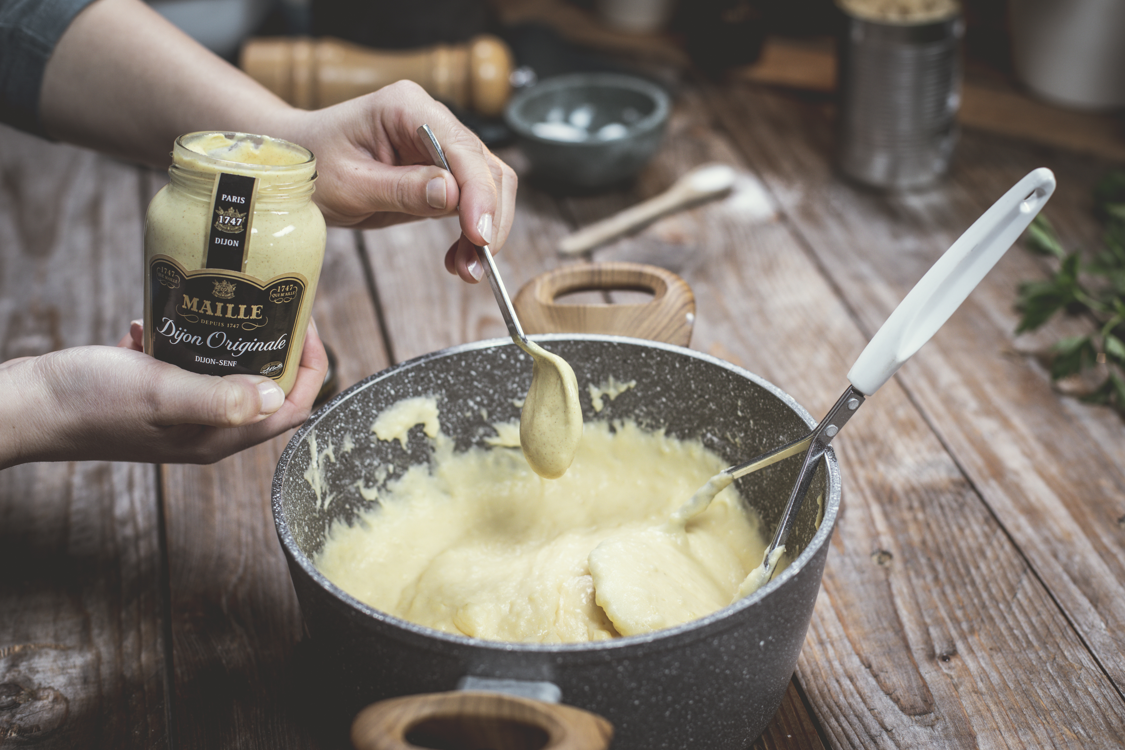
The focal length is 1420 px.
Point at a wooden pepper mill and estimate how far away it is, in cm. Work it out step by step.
Position in the image: (378, 70)
Endpoints: (241, 65), (509, 74)
Apparent size = sqrt((509 - 241)**2 + (74 - 65)**2) = 268 px
True size ~ 18.2 cm
Depth = focal length * true size / apparent size = 1420 * 18.2 / 268 = 96.4 cm
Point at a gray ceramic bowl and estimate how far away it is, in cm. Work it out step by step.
Position in the image: (602, 113)
Endpoints: (516, 136), (667, 119)
Apparent size = sqrt((667 - 516)**2 + (136 - 119)**2) = 152 px
True size ~ 10.1 cm
Depth = focal length * true size / apparent size = 1420 * 10.1 / 152 = 94.4 cm
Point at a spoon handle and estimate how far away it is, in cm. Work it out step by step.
Position in the image: (951, 281)
Endpoints: (856, 387), (1050, 171)
Apparent size = sqrt((1050 - 856)**2 + (387 - 171)**2) = 290 px
True size ~ 10.9 cm
Depth = focal length * true size / apparent size = 1420 * 10.9 / 290 = 53.4 cm
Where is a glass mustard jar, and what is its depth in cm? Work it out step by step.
Position in the image: (234, 256)
Endpoints: (223, 373), (243, 133)
Apparent size = sqrt((243 - 223)**2 + (373 - 133)**2) = 241 px
True size ~ 9.1 cm
Depth = focal length * true size / apparent size = 1420 * 9.1 / 241 = 53.6 cm
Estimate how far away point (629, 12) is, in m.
1.217
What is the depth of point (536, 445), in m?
0.609
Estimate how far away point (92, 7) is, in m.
0.692
